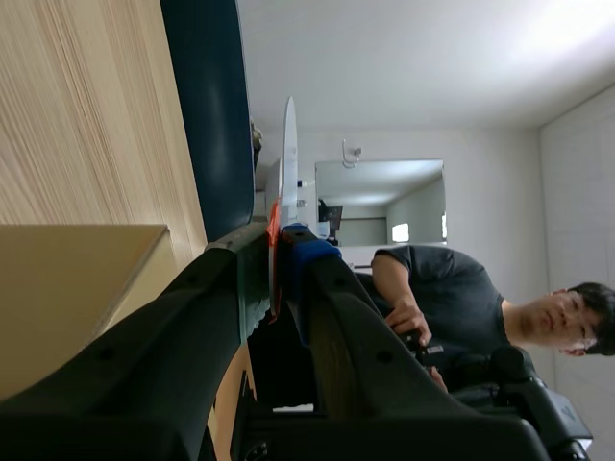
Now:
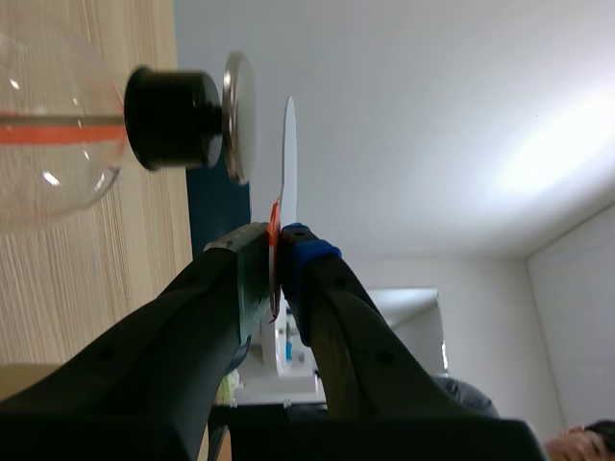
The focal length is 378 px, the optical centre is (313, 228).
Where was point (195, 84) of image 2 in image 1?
moved
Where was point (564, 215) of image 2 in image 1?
[590, 79]
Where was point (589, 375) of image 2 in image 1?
[581, 242]
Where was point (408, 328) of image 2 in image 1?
[411, 201]
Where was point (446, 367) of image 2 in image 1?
[445, 236]
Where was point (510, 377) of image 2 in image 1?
[505, 245]
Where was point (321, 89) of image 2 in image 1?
out of view
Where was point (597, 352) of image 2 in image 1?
[593, 222]
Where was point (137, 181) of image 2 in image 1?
[100, 21]
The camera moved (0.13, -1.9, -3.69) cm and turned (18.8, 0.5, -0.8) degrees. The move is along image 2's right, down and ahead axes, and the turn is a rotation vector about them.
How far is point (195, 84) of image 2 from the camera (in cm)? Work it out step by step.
In image 1: it moved, so can't triangulate
Depth by eye ≈ 13.4 cm
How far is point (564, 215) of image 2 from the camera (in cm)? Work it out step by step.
In image 1: (590, 79)
Lens distortion: too large to triangulate
Depth by eye ≈ 216.4 cm
